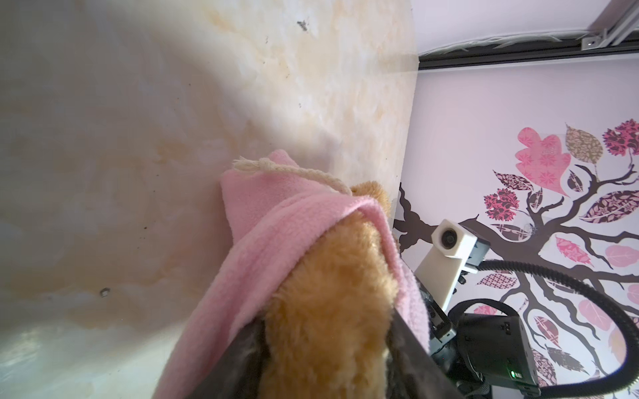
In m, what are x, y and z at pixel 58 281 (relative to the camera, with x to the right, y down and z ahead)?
(-0.100, 0.033, 0.084)

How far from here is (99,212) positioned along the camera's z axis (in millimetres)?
91

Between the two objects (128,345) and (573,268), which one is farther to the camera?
(573,268)

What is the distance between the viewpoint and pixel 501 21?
1.916 feet

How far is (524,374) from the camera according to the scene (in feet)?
0.71

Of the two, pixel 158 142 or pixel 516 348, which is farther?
pixel 516 348

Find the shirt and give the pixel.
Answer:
(276, 221)

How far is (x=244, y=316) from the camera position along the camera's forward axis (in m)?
0.07

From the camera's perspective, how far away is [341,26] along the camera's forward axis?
9.53 inches

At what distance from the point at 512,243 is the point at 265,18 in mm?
762

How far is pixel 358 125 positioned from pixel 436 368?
11.64 inches

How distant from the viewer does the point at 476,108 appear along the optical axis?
67.3 cm

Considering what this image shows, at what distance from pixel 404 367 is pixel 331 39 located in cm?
25.1

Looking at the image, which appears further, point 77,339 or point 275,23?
point 275,23

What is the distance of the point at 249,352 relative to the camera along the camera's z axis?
6.8cm

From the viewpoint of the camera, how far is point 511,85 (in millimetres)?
640

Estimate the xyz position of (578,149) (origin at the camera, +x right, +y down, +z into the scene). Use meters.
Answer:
(0.648, -0.095, 0.564)
